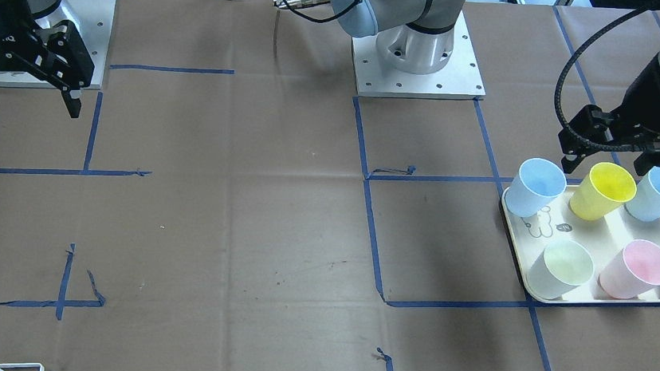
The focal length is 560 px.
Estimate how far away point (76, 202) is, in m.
0.935
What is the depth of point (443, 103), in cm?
108.2
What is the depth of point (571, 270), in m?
0.861
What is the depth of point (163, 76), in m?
1.078
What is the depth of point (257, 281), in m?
0.872
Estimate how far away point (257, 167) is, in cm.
98.4
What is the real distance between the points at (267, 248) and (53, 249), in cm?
34.2
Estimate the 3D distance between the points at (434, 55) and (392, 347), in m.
0.581
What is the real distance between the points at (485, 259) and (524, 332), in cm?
12.8
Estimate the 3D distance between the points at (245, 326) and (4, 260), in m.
0.391
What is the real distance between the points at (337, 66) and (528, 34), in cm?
43.6
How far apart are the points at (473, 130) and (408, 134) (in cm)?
12.6
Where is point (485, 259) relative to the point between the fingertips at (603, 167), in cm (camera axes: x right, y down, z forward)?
-6.1, 12.9, 22.2
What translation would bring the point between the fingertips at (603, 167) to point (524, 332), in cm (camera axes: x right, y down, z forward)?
-2.2, 23.7, 16.5
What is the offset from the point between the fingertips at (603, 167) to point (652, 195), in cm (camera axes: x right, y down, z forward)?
20.8, 2.5, 21.4
